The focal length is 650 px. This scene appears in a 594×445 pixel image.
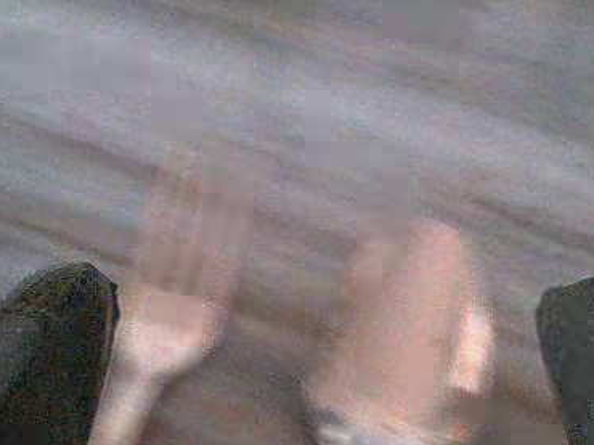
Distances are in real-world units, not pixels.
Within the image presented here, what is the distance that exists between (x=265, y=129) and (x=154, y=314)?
95 millimetres

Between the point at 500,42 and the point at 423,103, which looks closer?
the point at 423,103

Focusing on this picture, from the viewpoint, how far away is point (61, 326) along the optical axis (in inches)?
3.07

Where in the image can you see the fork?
[150,367]

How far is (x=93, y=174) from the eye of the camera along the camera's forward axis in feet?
0.65

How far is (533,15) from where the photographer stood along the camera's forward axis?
349mm

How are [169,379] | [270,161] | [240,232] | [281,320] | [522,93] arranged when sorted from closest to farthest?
1. [169,379]
2. [281,320]
3. [240,232]
4. [270,161]
5. [522,93]

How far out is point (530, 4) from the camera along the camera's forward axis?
0.36 metres

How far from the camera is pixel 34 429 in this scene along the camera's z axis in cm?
6.9

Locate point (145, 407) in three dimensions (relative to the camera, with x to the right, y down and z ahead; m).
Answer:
(-0.034, 0.042, 0.142)

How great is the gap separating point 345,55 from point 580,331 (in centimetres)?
21.2

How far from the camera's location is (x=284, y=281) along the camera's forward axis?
179 mm

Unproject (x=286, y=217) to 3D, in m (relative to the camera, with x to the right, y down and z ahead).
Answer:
(-0.003, -0.002, 0.199)

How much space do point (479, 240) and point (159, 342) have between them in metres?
0.11

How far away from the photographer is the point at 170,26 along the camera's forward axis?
0.897 ft

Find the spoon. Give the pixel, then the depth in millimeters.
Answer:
(390, 383), 145 millimeters

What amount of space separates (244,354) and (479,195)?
0.11 metres

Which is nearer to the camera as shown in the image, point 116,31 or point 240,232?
point 240,232

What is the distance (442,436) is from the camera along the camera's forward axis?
0.14m
